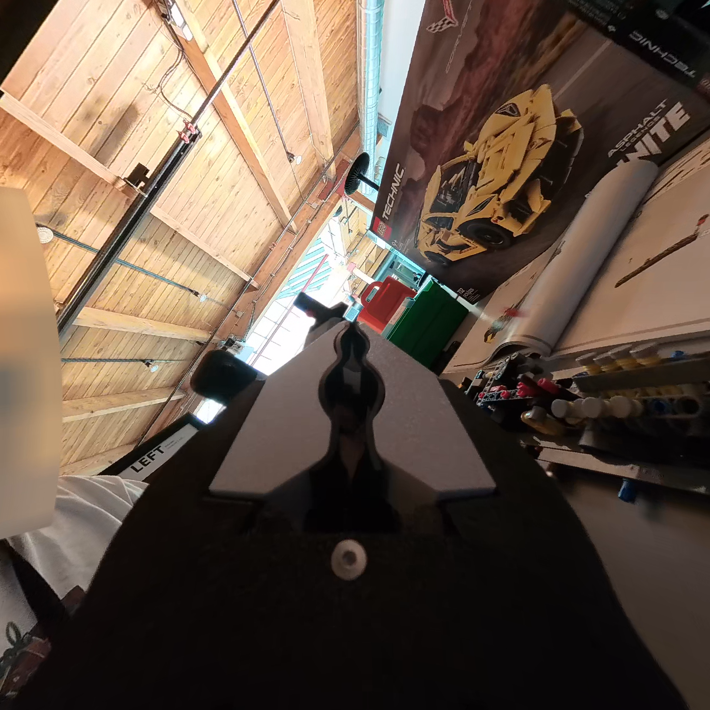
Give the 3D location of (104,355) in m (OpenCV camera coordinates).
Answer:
(-3.095, 0.002, 3.674)

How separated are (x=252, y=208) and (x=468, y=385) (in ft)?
16.224

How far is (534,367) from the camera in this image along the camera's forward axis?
0.740 ft

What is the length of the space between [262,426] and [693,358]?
0.467 feet

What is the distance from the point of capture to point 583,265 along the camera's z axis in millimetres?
238

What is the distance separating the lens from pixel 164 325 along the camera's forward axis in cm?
415.1

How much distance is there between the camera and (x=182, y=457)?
71 mm

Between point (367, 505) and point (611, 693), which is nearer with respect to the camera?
point (611, 693)

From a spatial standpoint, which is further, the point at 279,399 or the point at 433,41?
the point at 433,41

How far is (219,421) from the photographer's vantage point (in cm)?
8.1

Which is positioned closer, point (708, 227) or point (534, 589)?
point (534, 589)

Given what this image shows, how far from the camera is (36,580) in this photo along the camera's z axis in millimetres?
258

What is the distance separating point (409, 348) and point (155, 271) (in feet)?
13.230

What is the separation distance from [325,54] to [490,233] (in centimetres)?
503.3

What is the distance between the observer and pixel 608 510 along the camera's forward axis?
126 mm

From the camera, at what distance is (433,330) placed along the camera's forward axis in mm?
598

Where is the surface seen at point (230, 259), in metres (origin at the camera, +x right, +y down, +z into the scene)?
(-1.964, -1.507, 4.715)

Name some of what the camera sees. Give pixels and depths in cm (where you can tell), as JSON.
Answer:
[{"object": "partly built model", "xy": [576, 399]}, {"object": "open booklet", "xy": [614, 269], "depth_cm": 22.5}]
